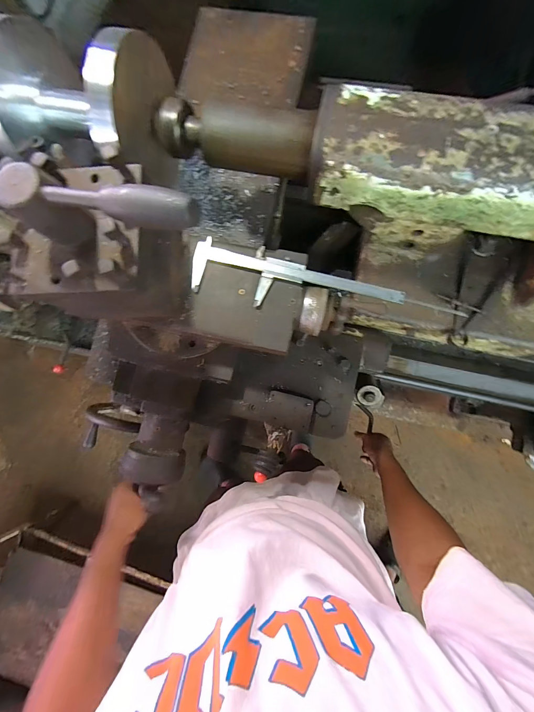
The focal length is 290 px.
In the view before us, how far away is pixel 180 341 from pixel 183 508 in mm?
1092

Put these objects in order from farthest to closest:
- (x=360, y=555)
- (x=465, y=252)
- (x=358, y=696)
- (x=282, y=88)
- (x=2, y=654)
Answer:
(x=2, y=654) → (x=282, y=88) → (x=465, y=252) → (x=360, y=555) → (x=358, y=696)

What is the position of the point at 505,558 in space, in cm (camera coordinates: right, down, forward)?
(101.6, 86.2, 124.8)

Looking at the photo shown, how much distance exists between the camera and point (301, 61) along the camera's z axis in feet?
1.685

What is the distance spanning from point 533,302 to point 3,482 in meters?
2.178

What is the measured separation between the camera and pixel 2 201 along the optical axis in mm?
245

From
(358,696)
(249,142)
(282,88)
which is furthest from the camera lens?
(282,88)

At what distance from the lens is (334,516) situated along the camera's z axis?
44.7cm

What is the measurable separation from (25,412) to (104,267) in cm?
180.6

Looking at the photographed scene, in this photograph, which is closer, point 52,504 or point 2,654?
point 2,654

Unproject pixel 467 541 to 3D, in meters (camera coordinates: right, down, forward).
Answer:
(0.870, 0.809, 1.276)

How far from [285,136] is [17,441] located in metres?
1.949

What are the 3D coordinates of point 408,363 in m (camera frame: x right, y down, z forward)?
(0.257, 0.014, 0.534)

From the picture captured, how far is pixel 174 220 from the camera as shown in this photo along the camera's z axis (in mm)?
211

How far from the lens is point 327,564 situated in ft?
1.139

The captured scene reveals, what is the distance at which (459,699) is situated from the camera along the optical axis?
0.177 meters

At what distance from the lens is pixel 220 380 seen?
0.476m

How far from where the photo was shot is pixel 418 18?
1081 mm

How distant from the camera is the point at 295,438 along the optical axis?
1314mm

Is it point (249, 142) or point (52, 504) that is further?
point (52, 504)

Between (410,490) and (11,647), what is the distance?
1.579 meters

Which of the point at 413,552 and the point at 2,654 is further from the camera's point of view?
the point at 2,654

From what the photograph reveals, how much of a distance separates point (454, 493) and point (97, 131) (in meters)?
1.659
